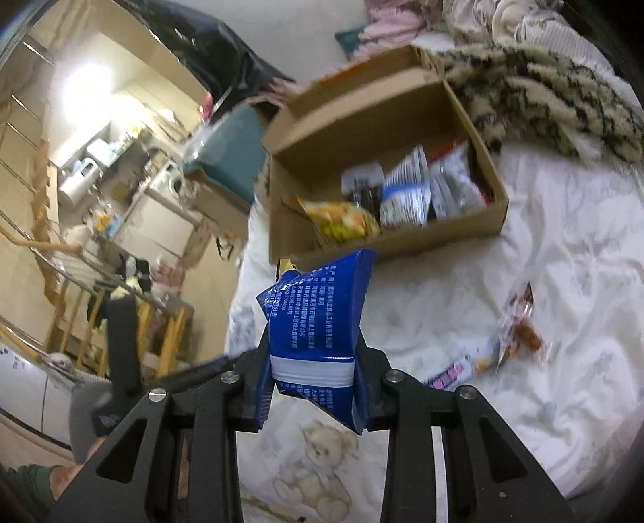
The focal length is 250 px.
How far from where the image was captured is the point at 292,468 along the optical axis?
228 mm

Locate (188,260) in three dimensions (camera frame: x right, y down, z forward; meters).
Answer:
(-1.283, -0.075, 2.355)

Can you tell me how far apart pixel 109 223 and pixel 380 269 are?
8.871 feet

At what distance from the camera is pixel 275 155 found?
0.35 meters

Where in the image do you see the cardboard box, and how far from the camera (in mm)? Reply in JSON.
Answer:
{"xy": [403, 241], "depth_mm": 244}

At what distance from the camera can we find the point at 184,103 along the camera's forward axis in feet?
8.77

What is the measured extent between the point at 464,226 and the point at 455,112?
152mm

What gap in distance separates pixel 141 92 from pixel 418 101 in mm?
3763

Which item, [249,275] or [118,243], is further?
[118,243]

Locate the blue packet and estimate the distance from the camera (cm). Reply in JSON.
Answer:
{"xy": [318, 322], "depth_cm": 8.7}

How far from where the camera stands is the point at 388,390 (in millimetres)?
72

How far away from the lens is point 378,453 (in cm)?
19.0

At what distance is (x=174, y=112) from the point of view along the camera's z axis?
2514mm

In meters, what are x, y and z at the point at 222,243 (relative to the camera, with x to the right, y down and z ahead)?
(-0.581, -0.157, 1.537)

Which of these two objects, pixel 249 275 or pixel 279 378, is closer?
pixel 279 378

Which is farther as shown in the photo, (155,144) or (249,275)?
(155,144)

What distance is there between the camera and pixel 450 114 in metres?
0.25

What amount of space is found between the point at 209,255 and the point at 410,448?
2173 millimetres

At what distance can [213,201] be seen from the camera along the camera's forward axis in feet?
3.10
